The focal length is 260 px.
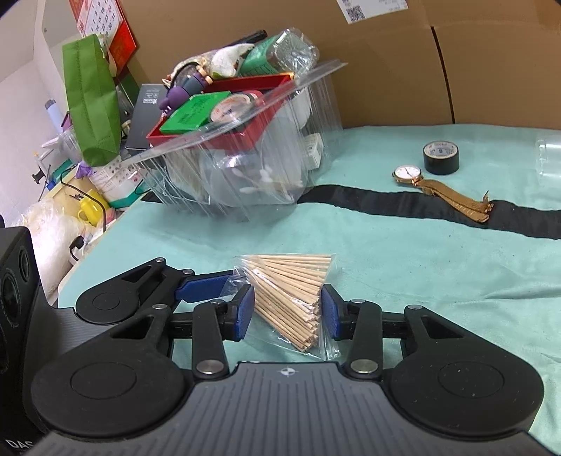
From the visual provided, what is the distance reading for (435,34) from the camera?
20.0 cm

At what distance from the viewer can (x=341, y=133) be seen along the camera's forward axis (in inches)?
12.47

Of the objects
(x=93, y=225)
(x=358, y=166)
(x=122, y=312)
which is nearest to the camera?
(x=122, y=312)

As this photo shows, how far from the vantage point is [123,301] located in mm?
127

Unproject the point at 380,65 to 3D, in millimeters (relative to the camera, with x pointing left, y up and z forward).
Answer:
(-115, 203, 270)

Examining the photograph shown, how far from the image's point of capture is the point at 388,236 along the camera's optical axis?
0.195 m

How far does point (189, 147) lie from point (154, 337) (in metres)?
0.207

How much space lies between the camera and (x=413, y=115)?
29.8 cm

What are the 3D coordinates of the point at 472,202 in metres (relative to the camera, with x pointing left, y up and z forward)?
(-0.153, 0.021, 0.179)

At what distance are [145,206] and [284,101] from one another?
0.423 metres

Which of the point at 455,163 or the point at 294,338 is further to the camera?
the point at 455,163

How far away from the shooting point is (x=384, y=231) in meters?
0.201

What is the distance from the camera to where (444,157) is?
213 mm

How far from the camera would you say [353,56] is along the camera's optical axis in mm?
277

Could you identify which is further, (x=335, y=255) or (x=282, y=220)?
(x=282, y=220)

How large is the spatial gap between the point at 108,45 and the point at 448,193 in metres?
0.851

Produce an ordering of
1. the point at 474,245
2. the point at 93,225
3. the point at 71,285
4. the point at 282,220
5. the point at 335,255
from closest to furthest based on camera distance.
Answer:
1. the point at 474,245
2. the point at 335,255
3. the point at 282,220
4. the point at 71,285
5. the point at 93,225

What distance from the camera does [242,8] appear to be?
11.10 inches

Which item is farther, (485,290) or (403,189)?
(403,189)

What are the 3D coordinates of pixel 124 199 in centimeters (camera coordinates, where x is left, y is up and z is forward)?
(46.7, 8.0, 64.0)

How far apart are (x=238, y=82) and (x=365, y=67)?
0.162m

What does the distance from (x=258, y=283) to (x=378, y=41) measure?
301mm

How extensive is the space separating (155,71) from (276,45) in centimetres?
41.8
